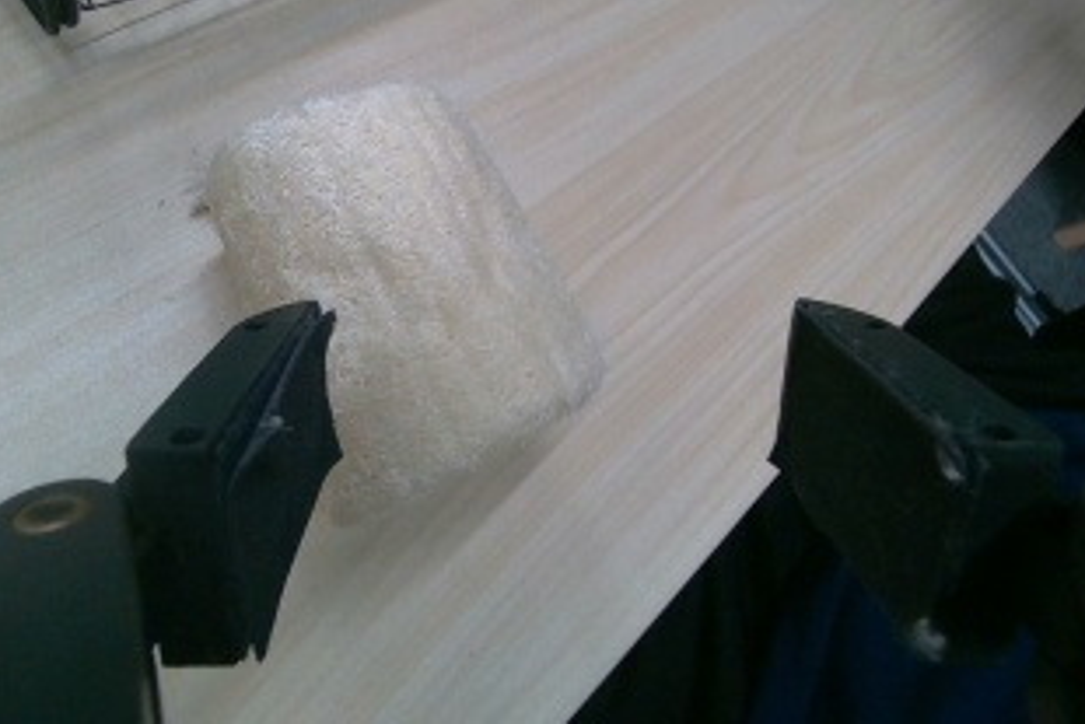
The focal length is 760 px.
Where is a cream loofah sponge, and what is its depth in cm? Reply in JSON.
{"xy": [372, 225], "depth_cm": 14.1}
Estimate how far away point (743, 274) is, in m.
0.247
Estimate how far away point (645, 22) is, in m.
0.264
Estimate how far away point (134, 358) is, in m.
0.175
